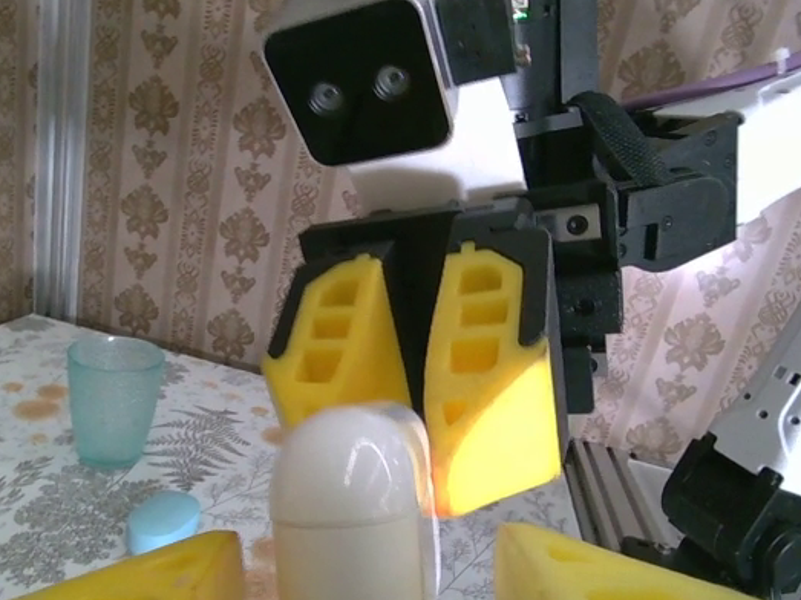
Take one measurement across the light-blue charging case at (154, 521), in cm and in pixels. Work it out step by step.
Real size ≈ 5.5 cm
Edges: (127, 531), (200, 505)
Apparent size = sqrt((200 - 127)^2 + (531 - 505)^2) = 77 px
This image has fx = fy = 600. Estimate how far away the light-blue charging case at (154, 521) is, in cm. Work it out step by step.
Distance from the camera = focal length * real size / apparent size = 600 * 5.5 / 77 = 42.9 cm
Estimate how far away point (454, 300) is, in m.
0.140
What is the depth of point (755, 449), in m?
0.385
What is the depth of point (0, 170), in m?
0.704
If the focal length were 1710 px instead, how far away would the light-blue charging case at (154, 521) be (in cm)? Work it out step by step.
Distance from the camera = focal length * real size / apparent size = 1710 * 5.5 / 77 = 122.1 cm
